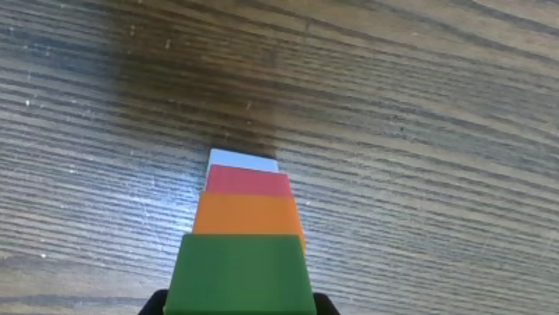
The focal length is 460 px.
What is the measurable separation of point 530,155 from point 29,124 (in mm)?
191

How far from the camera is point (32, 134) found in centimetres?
16.3

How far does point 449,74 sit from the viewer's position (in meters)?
0.172

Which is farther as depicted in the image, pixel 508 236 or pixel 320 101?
pixel 508 236

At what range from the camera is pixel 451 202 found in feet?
0.619

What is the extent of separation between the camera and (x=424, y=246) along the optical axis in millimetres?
194

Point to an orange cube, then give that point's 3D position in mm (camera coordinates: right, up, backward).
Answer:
(248, 213), at (-8, -15, -117)

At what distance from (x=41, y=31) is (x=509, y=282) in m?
0.213

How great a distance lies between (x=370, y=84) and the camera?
170mm

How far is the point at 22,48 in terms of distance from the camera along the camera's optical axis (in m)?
0.153

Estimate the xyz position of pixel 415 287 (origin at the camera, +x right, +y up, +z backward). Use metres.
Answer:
(0.058, -0.056, -0.201)

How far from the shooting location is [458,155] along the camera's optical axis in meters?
0.182

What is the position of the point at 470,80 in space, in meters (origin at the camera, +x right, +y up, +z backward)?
(0.069, 0.028, -0.173)

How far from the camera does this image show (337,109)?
172mm

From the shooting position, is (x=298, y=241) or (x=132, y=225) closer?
(x=298, y=241)

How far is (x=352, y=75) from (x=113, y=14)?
8.6cm

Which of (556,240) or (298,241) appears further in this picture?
(556,240)

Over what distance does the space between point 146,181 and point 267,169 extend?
48mm

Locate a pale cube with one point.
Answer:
(242, 160)
